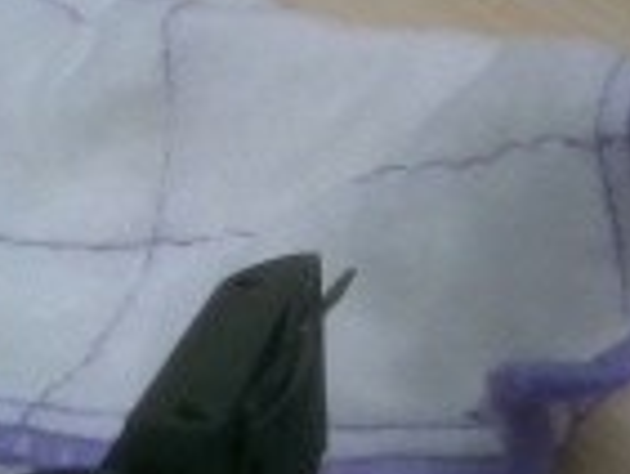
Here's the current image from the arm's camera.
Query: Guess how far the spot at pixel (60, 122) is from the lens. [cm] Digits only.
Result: 17.2
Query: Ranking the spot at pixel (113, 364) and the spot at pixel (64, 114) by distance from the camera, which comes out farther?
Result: spot at pixel (64, 114)
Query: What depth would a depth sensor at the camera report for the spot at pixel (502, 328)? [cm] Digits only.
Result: 13.5
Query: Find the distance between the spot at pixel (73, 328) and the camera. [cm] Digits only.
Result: 15.5
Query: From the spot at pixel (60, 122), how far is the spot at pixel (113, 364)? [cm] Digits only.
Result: 4.8
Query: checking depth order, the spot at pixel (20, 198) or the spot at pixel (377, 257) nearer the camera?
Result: spot at pixel (377, 257)
